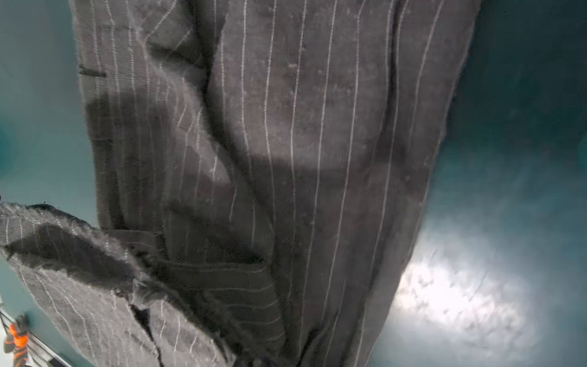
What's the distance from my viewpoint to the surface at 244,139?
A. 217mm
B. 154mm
B
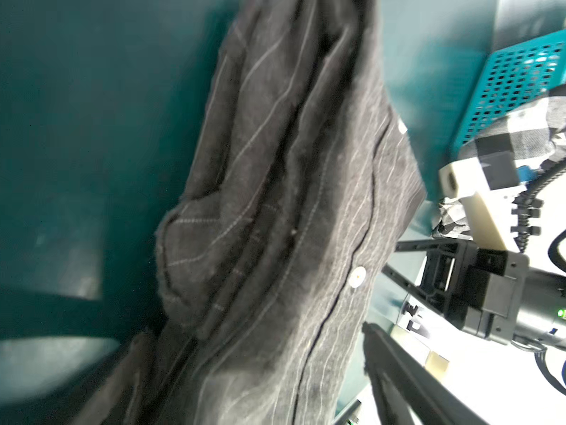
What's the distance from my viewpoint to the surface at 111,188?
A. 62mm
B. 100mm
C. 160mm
A
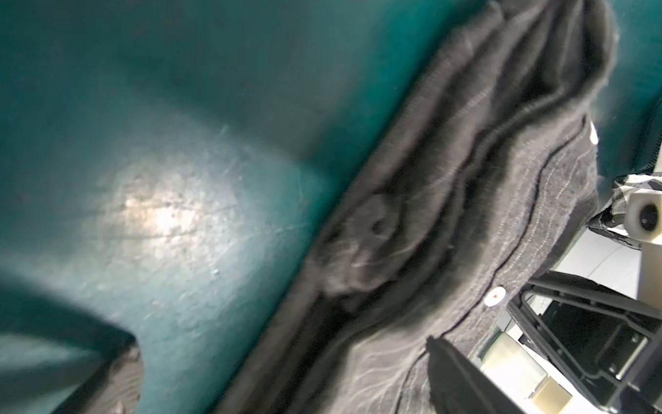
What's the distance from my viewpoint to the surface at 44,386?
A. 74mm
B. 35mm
A
